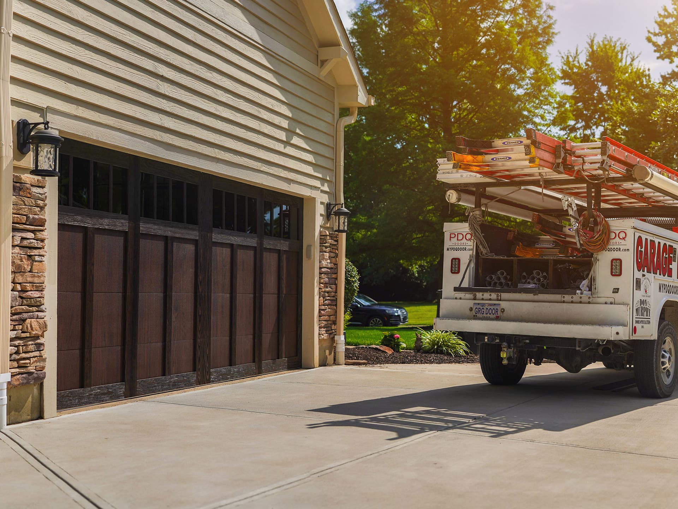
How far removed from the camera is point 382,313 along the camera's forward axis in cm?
2753

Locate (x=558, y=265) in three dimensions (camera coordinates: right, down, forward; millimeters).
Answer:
(2716, 133, 9318)

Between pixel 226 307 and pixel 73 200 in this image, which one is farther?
pixel 226 307

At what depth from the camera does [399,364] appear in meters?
13.4

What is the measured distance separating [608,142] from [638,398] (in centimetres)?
330

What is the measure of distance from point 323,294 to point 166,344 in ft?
12.0

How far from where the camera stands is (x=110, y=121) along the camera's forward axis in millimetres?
8060

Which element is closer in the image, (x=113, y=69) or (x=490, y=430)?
(x=490, y=430)

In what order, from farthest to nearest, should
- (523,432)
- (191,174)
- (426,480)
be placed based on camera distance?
(191,174) → (523,432) → (426,480)

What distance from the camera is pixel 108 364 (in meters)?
8.19

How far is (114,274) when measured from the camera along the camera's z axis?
8.23 m

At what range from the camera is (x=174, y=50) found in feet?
30.0

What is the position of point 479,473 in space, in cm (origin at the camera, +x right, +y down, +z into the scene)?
(97, 151, 524)

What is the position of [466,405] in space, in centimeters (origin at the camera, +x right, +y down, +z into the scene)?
(141, 168, 838)

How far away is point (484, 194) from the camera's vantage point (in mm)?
9475

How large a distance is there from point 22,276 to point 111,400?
1917 mm

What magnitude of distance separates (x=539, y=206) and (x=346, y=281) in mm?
8709

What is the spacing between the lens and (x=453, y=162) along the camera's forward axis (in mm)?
8731

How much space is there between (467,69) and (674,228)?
1586cm

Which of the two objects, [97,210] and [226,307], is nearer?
[97,210]

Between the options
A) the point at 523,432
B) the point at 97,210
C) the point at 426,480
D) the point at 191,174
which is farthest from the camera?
the point at 191,174

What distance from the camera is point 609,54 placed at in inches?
1300

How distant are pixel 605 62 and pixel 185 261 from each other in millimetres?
28676
